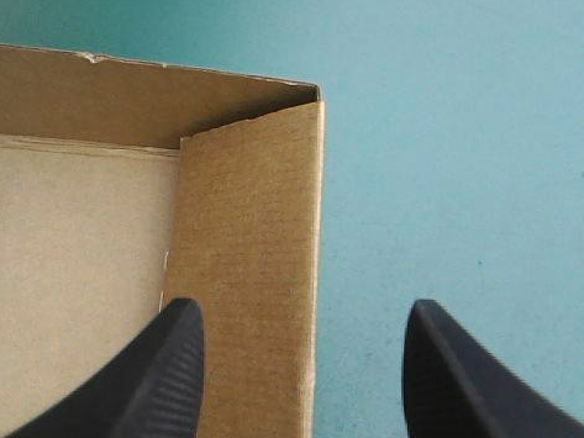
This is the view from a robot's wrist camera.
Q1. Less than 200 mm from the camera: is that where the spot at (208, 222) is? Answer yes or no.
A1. no

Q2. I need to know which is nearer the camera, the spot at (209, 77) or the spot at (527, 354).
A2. the spot at (209, 77)

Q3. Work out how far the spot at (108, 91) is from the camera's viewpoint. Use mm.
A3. 267 mm

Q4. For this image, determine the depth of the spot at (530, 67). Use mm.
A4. 383 mm

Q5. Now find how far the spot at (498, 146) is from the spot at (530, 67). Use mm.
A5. 59 mm

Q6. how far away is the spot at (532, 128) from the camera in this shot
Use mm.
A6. 376 mm

